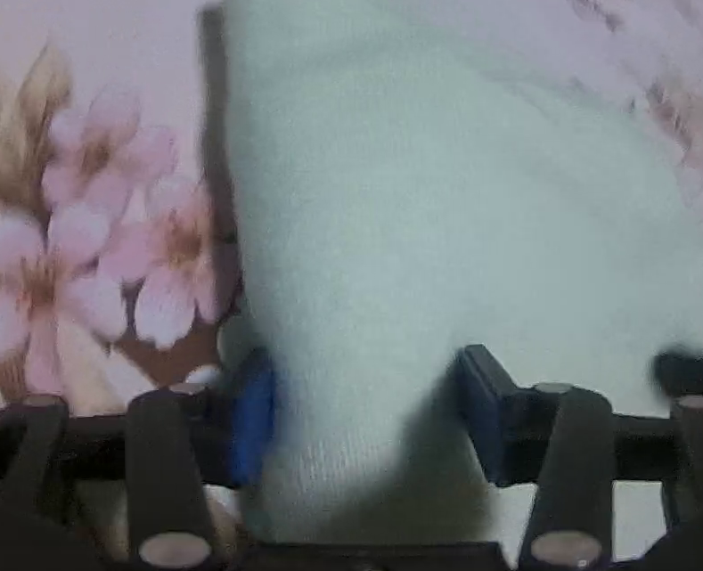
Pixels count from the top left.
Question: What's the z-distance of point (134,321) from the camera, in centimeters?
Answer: About 15.6 cm.

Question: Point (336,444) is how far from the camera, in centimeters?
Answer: About 13.6 cm.

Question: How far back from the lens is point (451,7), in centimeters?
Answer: About 28.1 cm.

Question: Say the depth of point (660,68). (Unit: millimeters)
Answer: About 375 mm.

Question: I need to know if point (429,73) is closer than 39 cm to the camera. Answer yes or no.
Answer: Yes.

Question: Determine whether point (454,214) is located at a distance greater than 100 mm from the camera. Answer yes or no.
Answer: Yes.

